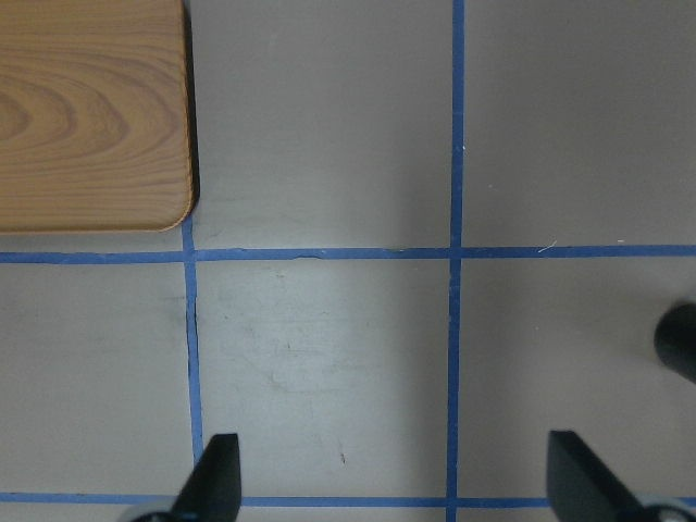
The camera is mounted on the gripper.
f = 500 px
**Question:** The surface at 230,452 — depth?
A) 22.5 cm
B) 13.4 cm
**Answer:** B)

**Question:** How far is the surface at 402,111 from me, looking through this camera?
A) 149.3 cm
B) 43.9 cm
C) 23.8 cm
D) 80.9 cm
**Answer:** B)

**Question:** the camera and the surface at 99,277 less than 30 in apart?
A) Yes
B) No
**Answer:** A)

